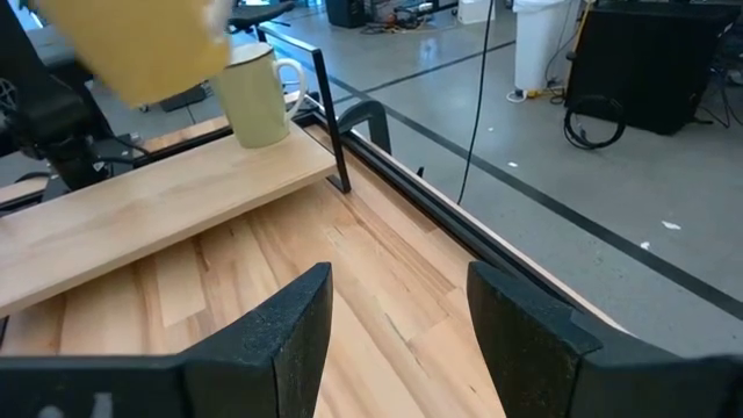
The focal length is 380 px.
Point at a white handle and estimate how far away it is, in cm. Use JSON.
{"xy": [285, 62], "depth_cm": 43.4}
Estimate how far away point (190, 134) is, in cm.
66.7
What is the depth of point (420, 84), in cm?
290.6
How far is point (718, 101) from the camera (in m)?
2.134
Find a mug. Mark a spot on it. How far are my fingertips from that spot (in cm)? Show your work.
Where the fingertips would meet: at (405, 275), depth ≈ 10.9 cm
Mug: at (246, 85), depth ≈ 46.3 cm
Forward = object depth - fingertip depth = 46.3 - 10.9 = 35.4 cm
Right of the fingertips ≈ -16.1 cm
Down from the fingertips ≈ -17.3 cm
Distance = sqrt(forward^2 + right^2 + down^2) = sqrt(35.4^2 + (-16.1)^2 + (-17.3)^2) = 42.6 cm
